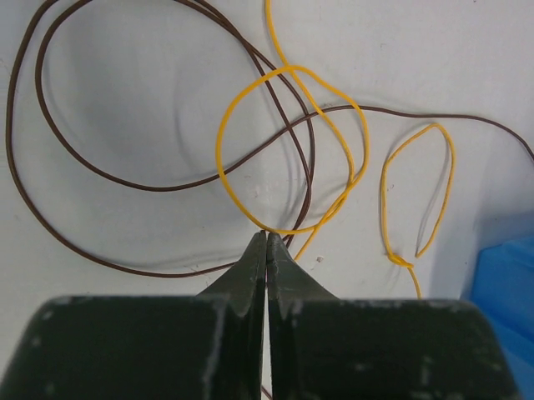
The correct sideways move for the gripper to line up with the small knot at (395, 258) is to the right.
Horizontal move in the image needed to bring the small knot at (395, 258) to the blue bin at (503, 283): right.
